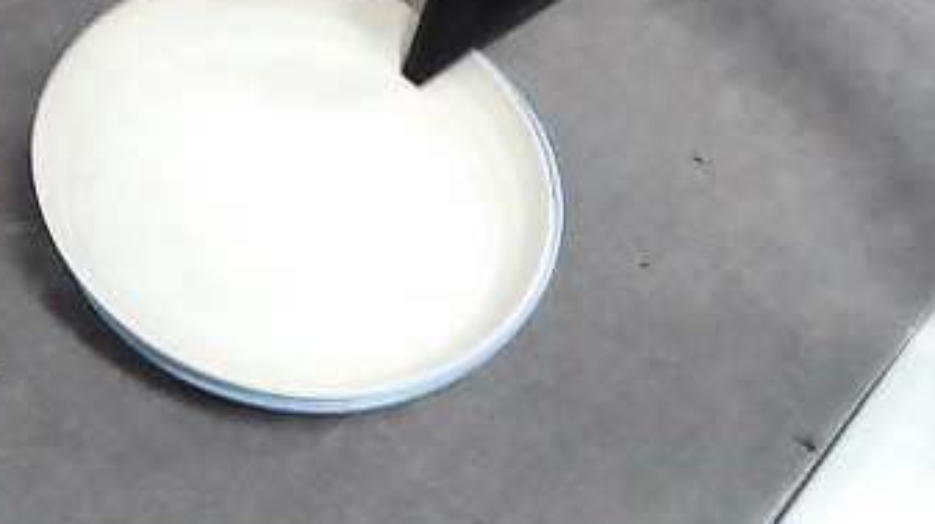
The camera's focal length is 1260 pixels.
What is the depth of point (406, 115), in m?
0.570
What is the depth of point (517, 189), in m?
0.549
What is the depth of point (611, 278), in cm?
56.0
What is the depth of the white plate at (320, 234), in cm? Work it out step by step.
Physical size: about 21.7 cm
Opposite edges: (37, 189), (559, 189)
Apparent size = 559 - 37 = 522 px
Depth = focal length * physical size / apparent size = 1260 * 21.7 / 522 = 52.4 cm
